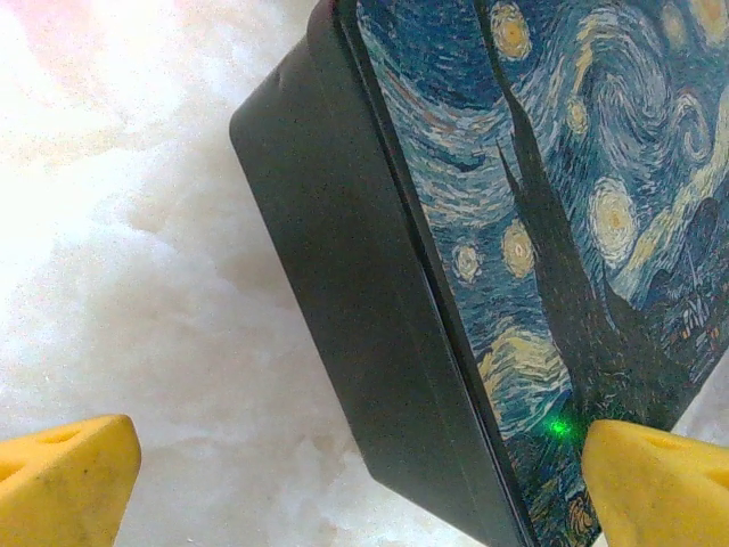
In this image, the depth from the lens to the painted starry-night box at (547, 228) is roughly 134 millimeters.
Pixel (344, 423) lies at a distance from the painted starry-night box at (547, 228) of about 115 millimeters.
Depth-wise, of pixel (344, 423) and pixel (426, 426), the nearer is pixel (426, 426).
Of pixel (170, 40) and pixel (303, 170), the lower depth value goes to pixel (303, 170).
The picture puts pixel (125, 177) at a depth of 150 millimeters.
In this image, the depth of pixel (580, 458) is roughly 140 millimeters.
